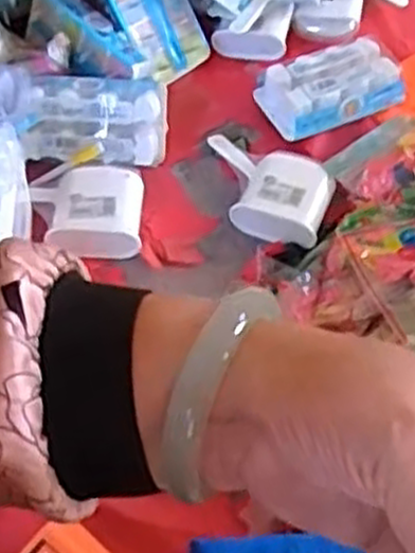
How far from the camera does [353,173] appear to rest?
98.8 cm

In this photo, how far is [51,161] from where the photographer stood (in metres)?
0.99

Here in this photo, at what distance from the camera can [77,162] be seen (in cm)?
98.7

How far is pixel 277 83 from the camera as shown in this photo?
103.1 cm

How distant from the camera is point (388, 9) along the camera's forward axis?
3.932 feet

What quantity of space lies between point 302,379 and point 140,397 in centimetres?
5.7

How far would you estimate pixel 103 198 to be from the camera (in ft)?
3.14

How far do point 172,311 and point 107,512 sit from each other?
56.2 cm

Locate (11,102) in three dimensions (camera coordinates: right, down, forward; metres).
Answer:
(-0.213, -0.189, 0.886)

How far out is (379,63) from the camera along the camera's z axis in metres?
1.05

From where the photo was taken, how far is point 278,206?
37.79 inches

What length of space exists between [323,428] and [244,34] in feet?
3.07

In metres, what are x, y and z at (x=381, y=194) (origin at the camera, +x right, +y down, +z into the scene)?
(0.211, -0.099, 0.981)

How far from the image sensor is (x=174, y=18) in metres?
1.06

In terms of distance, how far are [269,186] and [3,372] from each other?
72.5 centimetres

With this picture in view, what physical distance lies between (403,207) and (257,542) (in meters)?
0.67

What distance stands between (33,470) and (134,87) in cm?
79.8

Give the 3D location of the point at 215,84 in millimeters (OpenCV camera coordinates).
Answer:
(11, -268, 1124)
